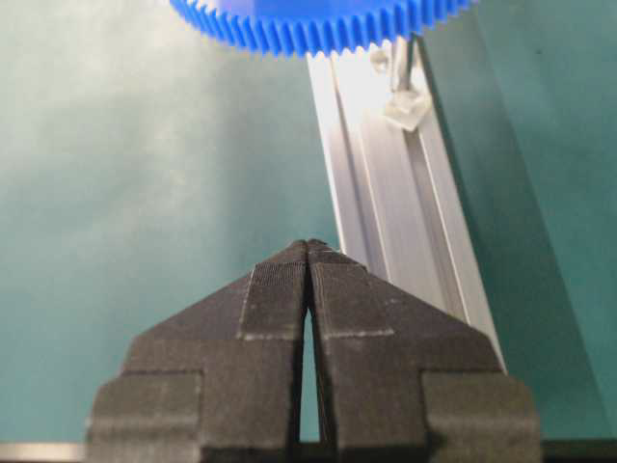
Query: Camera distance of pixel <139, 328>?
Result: 31.5 centimeters
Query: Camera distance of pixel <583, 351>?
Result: 28.7 centimeters
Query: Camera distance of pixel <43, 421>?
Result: 30.1 centimeters
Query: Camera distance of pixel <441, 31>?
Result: 37.3 centimeters
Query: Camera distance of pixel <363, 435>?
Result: 8.0 centimeters
